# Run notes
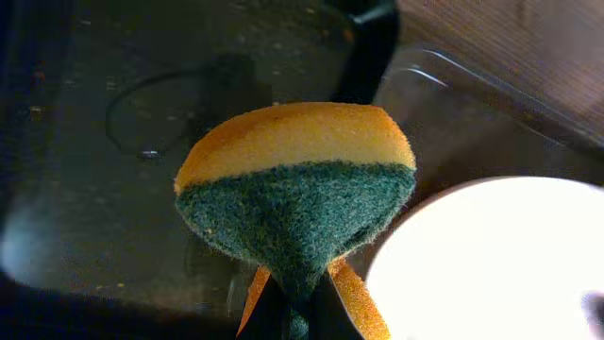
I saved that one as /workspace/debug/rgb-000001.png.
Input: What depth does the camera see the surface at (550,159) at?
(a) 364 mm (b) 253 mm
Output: b
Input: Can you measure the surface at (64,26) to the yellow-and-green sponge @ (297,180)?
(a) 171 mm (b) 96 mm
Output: a
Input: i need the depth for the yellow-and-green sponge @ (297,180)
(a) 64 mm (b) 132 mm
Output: a
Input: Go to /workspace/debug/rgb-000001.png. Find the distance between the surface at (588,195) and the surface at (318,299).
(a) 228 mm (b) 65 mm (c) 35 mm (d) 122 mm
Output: a
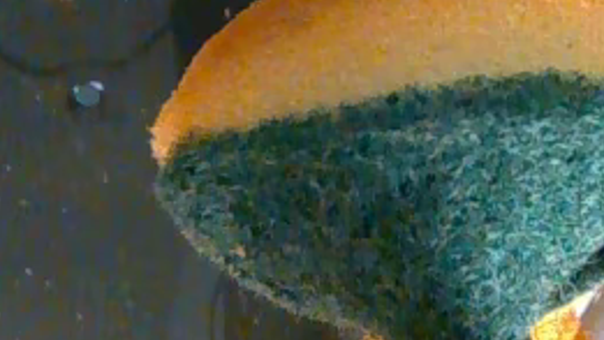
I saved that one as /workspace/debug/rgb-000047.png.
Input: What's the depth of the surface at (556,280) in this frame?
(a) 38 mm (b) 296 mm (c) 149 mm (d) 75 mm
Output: d
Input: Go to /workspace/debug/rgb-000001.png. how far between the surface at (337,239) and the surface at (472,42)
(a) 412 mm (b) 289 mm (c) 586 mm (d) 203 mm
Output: d
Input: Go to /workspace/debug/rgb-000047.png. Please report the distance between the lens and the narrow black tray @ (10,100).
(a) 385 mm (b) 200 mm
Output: b
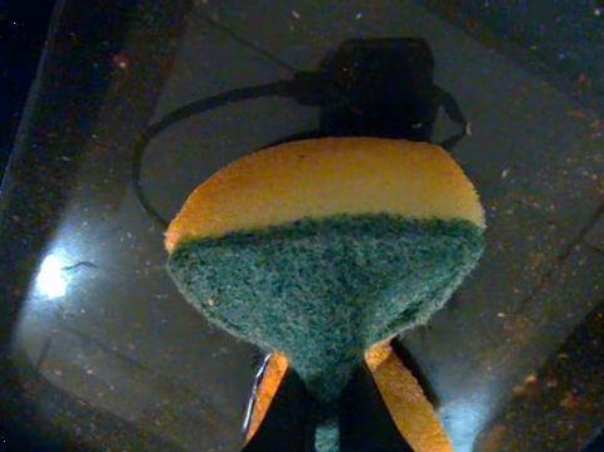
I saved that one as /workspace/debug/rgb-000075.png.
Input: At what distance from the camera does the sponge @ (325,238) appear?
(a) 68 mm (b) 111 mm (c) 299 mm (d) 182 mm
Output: a
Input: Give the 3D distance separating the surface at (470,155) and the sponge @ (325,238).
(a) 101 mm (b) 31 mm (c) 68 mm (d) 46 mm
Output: d
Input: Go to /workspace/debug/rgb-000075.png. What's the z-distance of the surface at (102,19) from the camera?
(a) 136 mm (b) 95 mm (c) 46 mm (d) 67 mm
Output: b
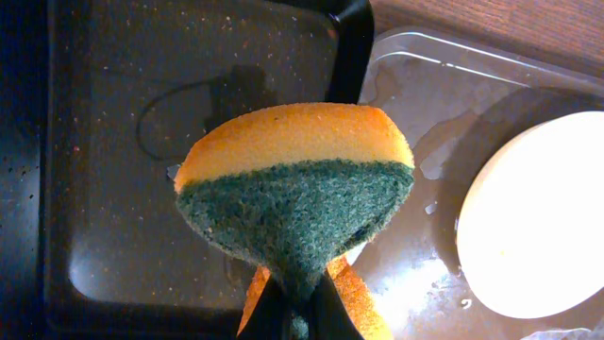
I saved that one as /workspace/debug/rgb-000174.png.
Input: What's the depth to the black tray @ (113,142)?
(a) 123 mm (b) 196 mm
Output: b
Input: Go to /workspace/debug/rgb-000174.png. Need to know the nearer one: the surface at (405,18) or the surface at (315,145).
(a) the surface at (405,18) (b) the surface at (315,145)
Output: b
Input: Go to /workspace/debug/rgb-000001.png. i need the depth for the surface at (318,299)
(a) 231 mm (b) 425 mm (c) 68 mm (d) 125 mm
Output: c
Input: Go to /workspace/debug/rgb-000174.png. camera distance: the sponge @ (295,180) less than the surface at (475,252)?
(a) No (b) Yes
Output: b
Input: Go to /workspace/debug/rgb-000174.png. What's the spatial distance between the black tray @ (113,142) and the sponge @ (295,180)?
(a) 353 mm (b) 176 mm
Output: b
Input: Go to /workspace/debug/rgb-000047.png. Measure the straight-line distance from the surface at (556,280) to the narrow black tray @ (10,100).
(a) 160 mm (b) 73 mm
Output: a
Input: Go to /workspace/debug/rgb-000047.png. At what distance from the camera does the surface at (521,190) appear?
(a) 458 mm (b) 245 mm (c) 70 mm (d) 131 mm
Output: c
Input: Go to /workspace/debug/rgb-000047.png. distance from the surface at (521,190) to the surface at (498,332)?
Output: 15 mm
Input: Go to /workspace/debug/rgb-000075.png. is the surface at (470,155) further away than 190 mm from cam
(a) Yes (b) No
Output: b
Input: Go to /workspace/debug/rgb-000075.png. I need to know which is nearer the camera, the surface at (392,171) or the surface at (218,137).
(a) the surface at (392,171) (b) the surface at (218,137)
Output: a
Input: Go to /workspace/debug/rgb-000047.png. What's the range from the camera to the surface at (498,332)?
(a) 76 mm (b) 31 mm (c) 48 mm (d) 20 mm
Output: a
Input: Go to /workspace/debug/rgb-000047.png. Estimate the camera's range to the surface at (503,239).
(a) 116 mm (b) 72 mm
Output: b
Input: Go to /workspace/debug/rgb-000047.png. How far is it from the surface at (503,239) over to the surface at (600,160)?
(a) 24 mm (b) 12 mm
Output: b
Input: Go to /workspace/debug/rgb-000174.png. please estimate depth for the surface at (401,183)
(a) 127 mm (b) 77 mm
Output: b
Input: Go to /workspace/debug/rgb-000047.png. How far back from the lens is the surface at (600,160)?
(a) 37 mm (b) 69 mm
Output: b
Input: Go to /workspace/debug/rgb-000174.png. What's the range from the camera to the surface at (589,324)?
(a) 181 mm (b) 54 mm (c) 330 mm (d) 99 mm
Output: c
